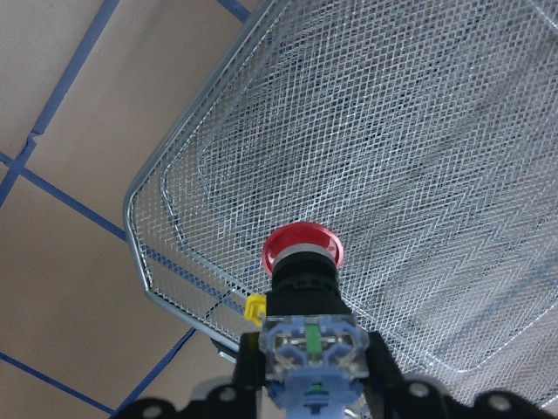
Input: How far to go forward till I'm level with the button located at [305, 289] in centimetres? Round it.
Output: roughly 1cm
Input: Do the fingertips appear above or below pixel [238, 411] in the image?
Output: above
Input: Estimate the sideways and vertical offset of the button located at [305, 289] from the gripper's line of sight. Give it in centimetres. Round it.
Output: left by 0cm; up by 2cm
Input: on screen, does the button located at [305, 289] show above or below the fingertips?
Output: above
